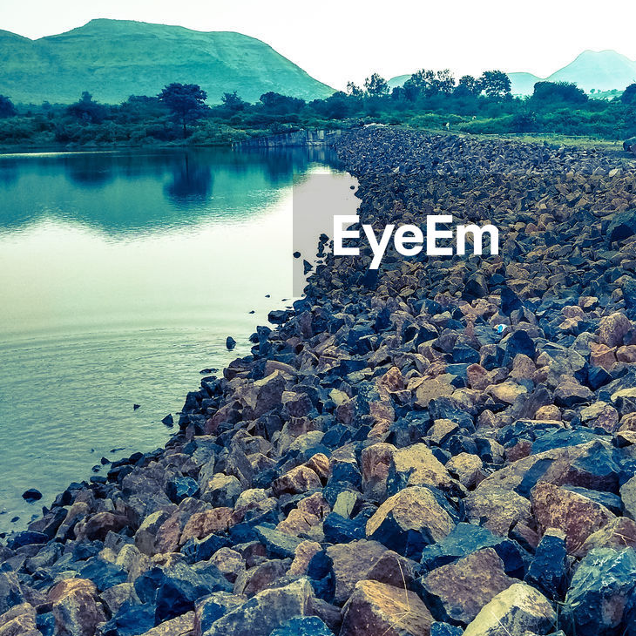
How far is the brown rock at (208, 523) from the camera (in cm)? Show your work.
Endpoints: (180, 538), (237, 520)
Actual size ~ 38.2 cm
Size in pixels = sqrt((237 - 180)**2 + (538 - 520)**2) = 60 px
Focal length ~ 730 px
Depth = focal length * actual size / size in pixels = 730 * 38.2 / 60 = 464.8 cm
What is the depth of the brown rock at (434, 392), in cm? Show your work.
Endpoints: (415, 402), (451, 384)
Actual size ~ 33.4 cm
Size in pixels = sqrt((451 - 415)**2 + (402 - 384)**2) = 40 px
Depth = focal length * actual size / size in pixels = 730 * 33.4 / 40 = 609.5 cm
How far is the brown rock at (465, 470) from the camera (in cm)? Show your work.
Endpoints: (452, 456), (479, 483)
Actual size ~ 21.8 cm
Size in pixels = sqrt((479 - 452)**2 + (483 - 456)**2) = 38 px
Depth = focal length * actual size / size in pixels = 730 * 21.8 / 38 = 418.8 cm
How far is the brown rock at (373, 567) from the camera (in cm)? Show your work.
Endpoints: (333, 582), (418, 564)
Actual size ~ 35.6 cm
Size in pixels = sqrt((418 - 333)**2 + (582 - 564)**2) = 87 px
Depth = focal length * actual size / size in pixels = 730 * 35.6 / 87 = 298.7 cm
